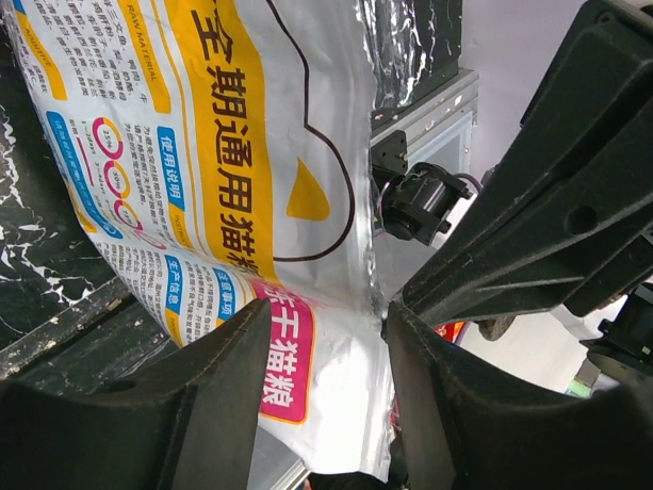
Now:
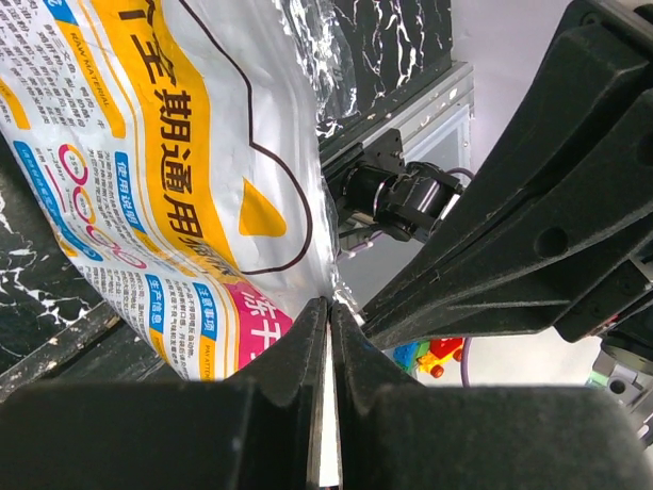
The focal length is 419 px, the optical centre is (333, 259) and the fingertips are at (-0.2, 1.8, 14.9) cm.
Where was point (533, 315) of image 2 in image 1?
[545, 295]
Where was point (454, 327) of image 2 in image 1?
[474, 310]
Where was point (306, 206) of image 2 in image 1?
[350, 192]
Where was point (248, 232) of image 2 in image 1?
[294, 214]
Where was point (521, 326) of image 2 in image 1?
[535, 305]
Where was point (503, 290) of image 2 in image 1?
[527, 270]
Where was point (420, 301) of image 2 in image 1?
[454, 285]
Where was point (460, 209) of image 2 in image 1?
[486, 196]
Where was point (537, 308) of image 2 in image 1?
[552, 286]
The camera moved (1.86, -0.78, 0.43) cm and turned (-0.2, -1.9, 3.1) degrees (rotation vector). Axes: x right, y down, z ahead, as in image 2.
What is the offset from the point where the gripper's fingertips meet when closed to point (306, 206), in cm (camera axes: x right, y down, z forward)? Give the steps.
In image 1: (350, 192)
Lens distortion: small
Corrected for the turn = (350, 192) rotated by (0.2, 1.9, -3.1) degrees = (360, 189)
Disparity in x = 360 - 306 = 54 px
Pixels from centre = 360 - 333 = 27 px
Depth = (focal length * move right - pixels from centre * move ahead) / disparity = (419 * 1.86 - 27 * 0.43) / 54 = (779.34 - 11.61) / 54 = 767.73 / 54 = 14.2 cm
Right of the camera = (x - centre x) * depth / focal length = (306 - 333) * 14.2 / 419 = -0.9 cm
Down from the camera = (y - centre y) * depth / focal length = (206 - 259) * 14.2 / 419 = -1.8 cm
Offset = (right, down, depth) - fingertips = (-0.9, -1.8, 14.2) - (-0.2, 1.8, 14.9) = (-0.7, -3.6, -0.7) cm
Between the fingers? no
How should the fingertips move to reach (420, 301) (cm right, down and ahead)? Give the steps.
In image 1: (454, 285)
Lens distortion: small
Corrected for the turn = (454, 285) rotated by (0.2, 1.9, -3.1) degrees = (470, 277)
Disparity in x = 470 - 420 = 50 px
Pixels from centre = 470 - 333 = 137 px
Depth = (focal length * move right - pixels from centre * move ahead) / disparity = (419 * 1.86 - 137 * 0.43) / 50 = (779.34 - 58.91) / 50 = 720.43 / 50 = 14.4 cm
Right of the camera = (x - centre x) * depth / focal length = (420 - 333) * 14.4 / 419 = 3.0 cm
Down from the camera = (y - centre y) * depth / focal length = (301 - 259) * 14.4 / 419 = 1.4 cm
Offset = (right, down, depth) - fingertips = (3.0, 1.4, 14.4) - (-0.2, 1.8, 14.9) = (3.2, -0.4, -0.5) cm
Between the fingers? maybe
